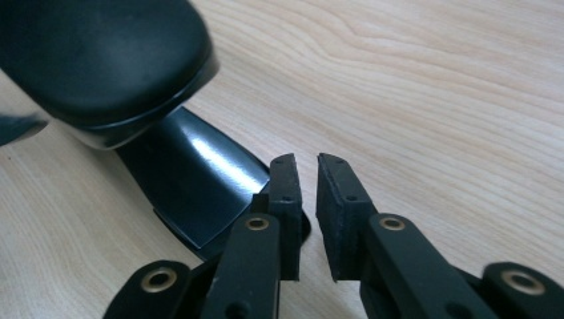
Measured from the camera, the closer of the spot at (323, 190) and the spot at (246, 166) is the spot at (323, 190).
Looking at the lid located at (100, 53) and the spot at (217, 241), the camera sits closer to the lid located at (100, 53).
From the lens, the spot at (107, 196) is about 15 centimetres away.
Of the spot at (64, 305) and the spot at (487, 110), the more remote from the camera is the spot at (487, 110).
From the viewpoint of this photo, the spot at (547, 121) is 14 centimetres away.
